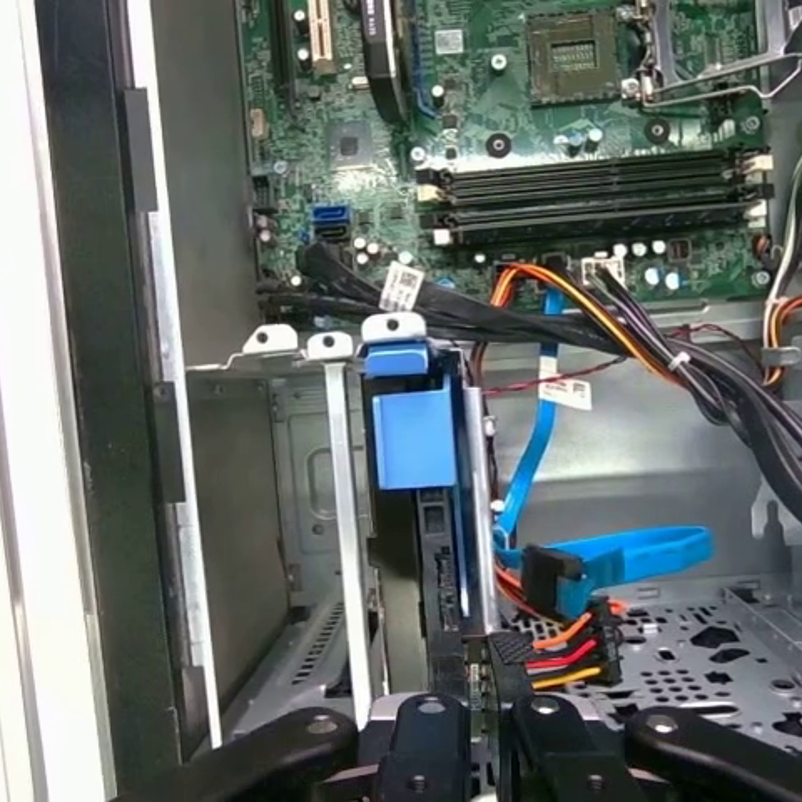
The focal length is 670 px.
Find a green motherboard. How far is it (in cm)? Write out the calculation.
Position in the image: (522, 116)
Opposite edges: (251, 150), (762, 150)
Size in pixels = 762 − 251 = 511 px
Real size ≈ 23.9 cm
Distance = focal length × real size ÷ size in pixels = 670 × 23.9 ÷ 511 = 31.3 cm
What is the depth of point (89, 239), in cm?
16.6
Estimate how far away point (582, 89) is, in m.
0.309
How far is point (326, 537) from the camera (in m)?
0.340
